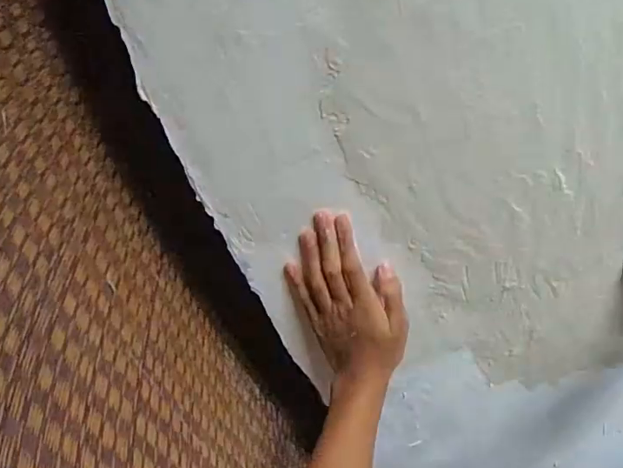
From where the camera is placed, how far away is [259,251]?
0.50 metres

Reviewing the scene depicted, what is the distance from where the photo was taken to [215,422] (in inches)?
22.63

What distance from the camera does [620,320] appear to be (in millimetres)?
543

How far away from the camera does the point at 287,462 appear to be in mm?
725

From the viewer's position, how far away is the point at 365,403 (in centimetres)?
48.2

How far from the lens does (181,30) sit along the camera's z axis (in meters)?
0.38

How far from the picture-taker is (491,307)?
52.8 centimetres
